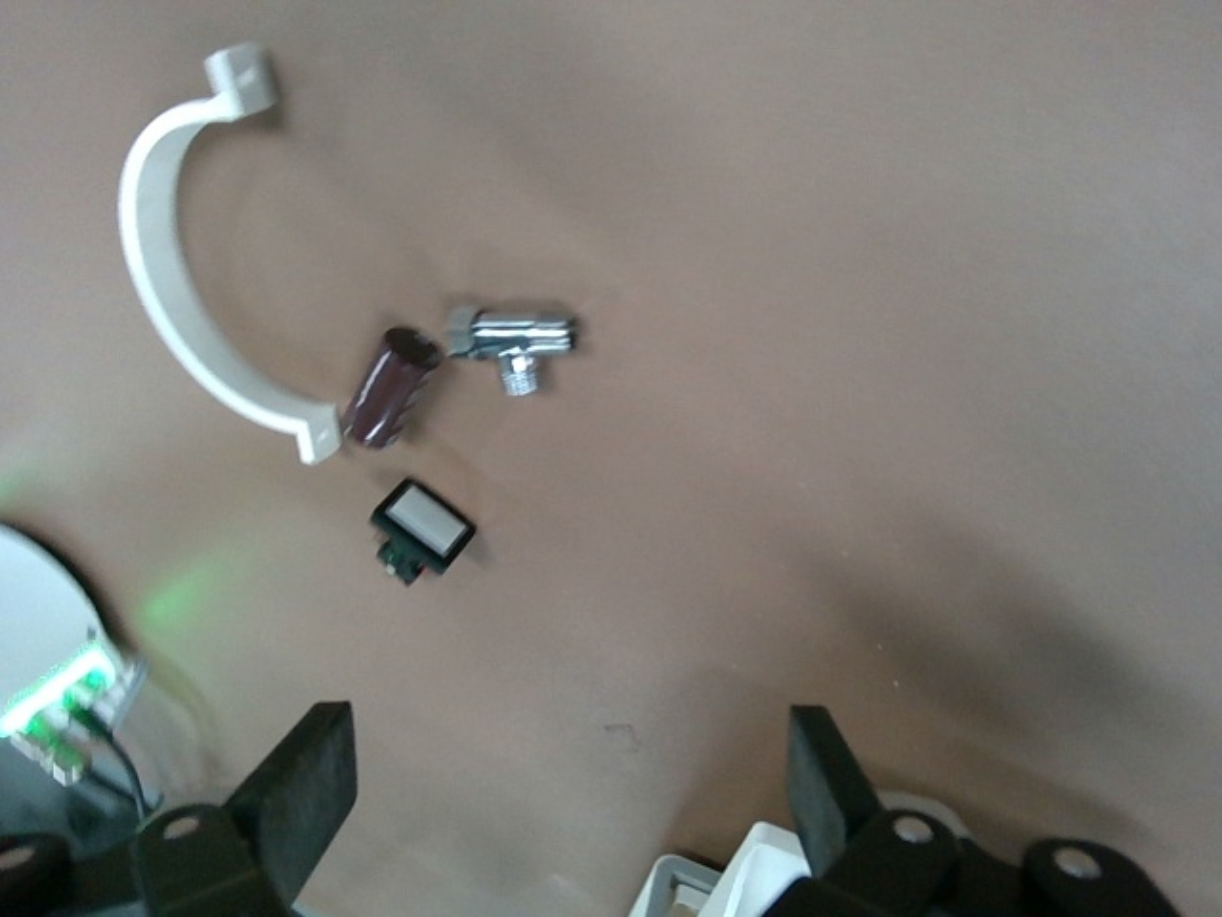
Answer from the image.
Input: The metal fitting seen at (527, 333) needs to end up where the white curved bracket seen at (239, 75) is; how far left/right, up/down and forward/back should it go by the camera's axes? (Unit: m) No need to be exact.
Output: left: 0.12 m, up: 0.11 m, back: 0.02 m
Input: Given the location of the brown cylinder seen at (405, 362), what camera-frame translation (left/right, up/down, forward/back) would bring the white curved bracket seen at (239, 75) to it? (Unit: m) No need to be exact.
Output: right: 0.06 m, down: 0.12 m, forward: 0.04 m
